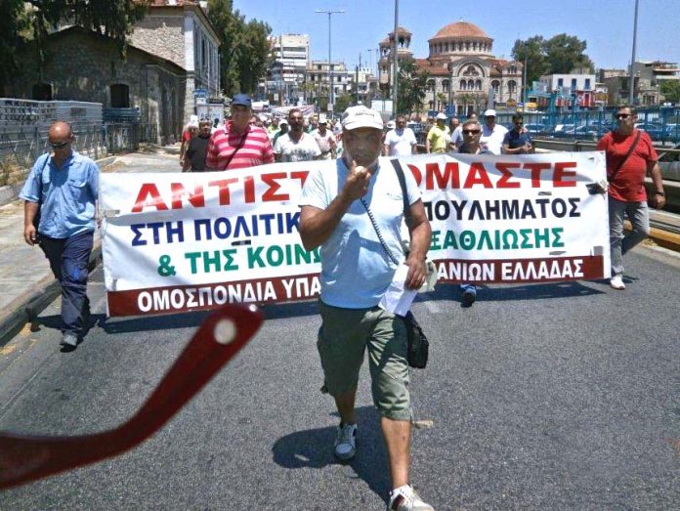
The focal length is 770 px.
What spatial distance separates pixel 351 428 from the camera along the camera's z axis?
3928 millimetres

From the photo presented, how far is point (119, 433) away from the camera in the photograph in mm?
1190

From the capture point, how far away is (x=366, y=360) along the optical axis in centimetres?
592

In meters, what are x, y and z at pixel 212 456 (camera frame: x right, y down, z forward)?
(-0.66, 1.04, 3.97)

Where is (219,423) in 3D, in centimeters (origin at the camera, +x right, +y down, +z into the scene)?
(-70, 97, 443)

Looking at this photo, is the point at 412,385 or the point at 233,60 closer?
the point at 412,385

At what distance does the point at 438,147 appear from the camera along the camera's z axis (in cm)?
1591

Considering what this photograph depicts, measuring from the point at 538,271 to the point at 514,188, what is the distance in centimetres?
88

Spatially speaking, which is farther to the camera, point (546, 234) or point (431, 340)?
point (546, 234)

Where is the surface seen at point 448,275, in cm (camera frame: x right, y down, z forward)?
(108, 19, 760)

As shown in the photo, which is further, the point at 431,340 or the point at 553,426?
the point at 431,340

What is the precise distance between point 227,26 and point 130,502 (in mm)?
74968

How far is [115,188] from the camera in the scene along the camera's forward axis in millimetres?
6773

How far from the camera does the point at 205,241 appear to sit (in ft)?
22.7

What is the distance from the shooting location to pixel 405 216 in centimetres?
364

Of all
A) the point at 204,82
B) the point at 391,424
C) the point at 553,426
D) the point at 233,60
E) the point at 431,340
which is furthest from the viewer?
the point at 233,60

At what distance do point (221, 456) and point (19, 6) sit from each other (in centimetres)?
2616

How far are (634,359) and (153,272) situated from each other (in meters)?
4.06

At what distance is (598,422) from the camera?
436 cm

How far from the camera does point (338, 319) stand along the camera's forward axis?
140 inches

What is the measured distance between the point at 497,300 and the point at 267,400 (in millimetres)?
3439

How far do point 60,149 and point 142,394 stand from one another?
231cm

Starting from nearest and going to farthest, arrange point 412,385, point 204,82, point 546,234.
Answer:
point 412,385 < point 546,234 < point 204,82
